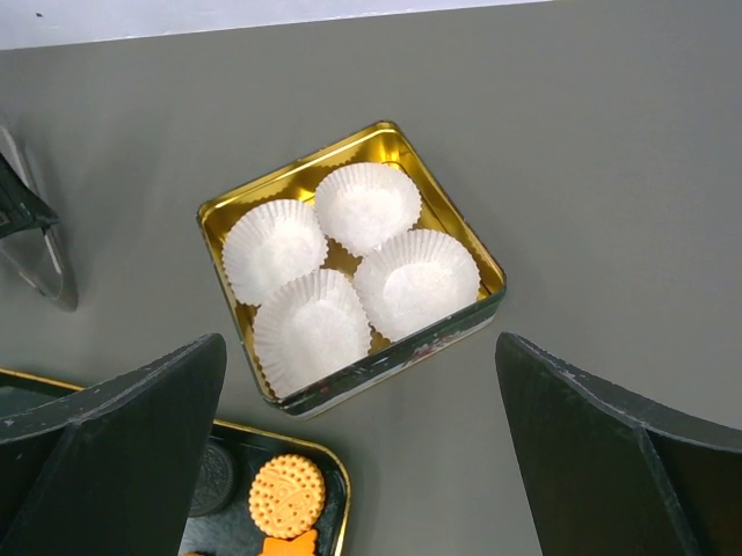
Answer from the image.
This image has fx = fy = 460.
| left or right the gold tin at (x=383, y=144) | right |
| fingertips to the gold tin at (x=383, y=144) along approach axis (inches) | 9.7 |
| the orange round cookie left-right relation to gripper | left |
